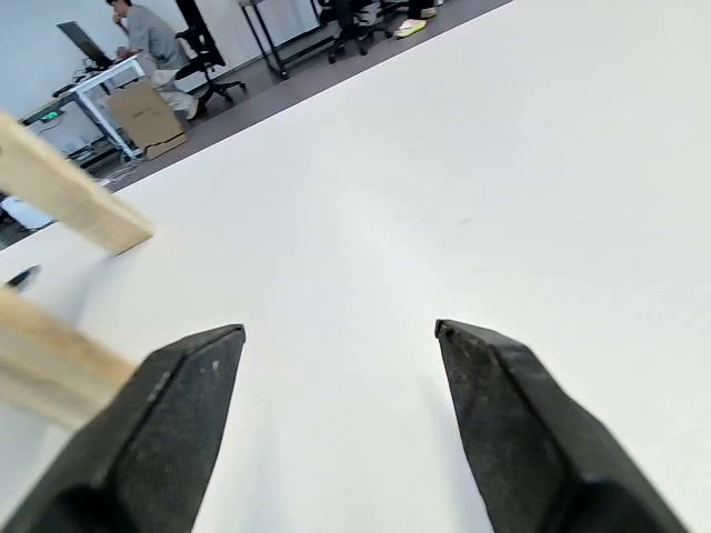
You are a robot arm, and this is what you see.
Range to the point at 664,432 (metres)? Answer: Around 0.096m
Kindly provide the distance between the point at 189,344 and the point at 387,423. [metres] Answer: Around 0.075m
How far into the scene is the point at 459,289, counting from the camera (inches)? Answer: Around 6.0in
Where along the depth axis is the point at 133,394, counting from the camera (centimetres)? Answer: Around 6.1cm
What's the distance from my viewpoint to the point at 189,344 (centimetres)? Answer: Around 7.7cm
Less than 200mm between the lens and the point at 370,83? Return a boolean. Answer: False
